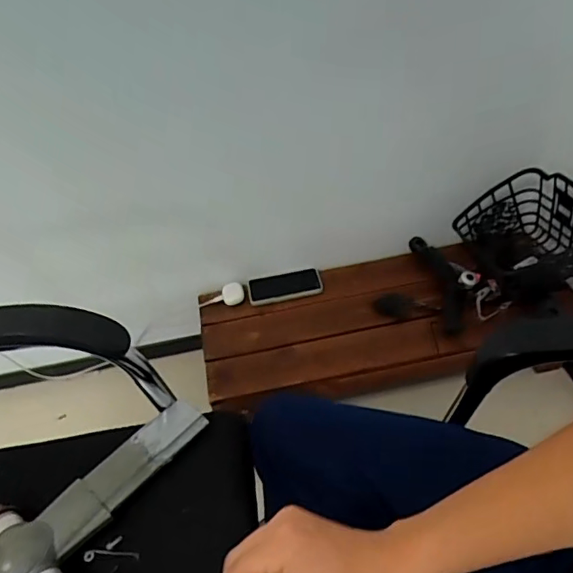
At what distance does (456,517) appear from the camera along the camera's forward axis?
1.135 ft

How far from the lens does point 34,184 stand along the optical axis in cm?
95.3

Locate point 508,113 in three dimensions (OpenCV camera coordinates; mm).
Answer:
(373, -291, 865)

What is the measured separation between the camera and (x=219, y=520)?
570mm

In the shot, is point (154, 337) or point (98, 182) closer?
point (98, 182)

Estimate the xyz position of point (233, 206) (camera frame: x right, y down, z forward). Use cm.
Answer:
(-9.2, -13.9, 89.2)

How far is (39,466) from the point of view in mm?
635

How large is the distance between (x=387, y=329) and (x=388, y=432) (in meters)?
0.538

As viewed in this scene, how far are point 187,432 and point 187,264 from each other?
544 mm

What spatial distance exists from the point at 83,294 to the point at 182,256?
0.850 ft

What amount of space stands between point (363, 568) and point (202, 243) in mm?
770

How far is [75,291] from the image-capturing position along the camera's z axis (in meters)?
1.135

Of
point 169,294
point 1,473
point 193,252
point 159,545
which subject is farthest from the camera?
point 169,294

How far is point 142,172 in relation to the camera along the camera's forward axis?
2.711ft

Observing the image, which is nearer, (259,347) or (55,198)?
(55,198)

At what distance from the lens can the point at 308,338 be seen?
1.077 metres

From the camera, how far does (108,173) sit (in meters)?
0.860

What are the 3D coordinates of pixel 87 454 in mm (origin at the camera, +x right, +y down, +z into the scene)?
(-246, 207, 637)

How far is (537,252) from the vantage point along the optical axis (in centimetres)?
111.5

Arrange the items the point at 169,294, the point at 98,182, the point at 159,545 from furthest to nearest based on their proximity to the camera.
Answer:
the point at 169,294, the point at 98,182, the point at 159,545

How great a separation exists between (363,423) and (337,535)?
9.08 inches

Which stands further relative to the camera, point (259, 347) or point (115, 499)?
point (259, 347)

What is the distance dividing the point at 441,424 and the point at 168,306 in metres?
0.809
